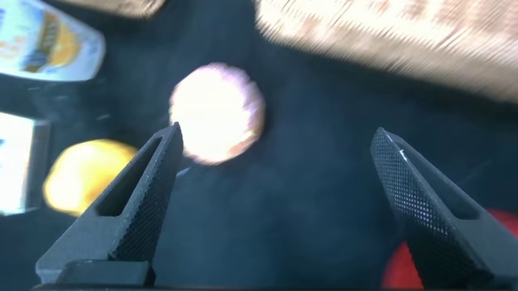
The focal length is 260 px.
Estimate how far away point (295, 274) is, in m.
0.240
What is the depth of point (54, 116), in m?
0.269
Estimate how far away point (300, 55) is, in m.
0.235
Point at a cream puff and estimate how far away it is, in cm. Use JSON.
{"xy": [217, 112], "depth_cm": 19.4}
